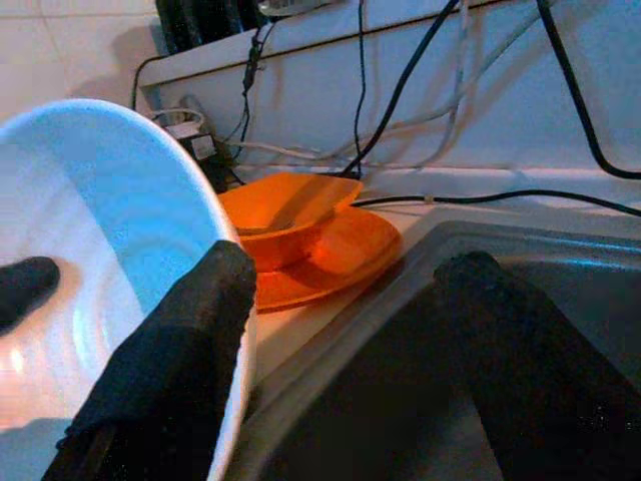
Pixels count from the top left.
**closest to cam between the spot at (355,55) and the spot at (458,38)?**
Between the spot at (355,55) and the spot at (458,38), the one that comes first in depth is the spot at (458,38).

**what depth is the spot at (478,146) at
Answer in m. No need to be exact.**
The spot at (478,146) is at a depth of 0.43 m.

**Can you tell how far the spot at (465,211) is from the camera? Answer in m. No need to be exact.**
Judging by eye, the spot at (465,211) is 0.43 m from the camera.

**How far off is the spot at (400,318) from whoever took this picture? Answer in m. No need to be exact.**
Looking through the camera, the spot at (400,318) is about 0.31 m away.

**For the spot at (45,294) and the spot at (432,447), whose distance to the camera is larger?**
Ranking the spot at (45,294) and the spot at (432,447) by depth, the farther comes out as the spot at (432,447).

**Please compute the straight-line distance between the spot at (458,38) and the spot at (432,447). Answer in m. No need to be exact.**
The estimated distance from the spot at (432,447) to the spot at (458,38) is 0.38 m.

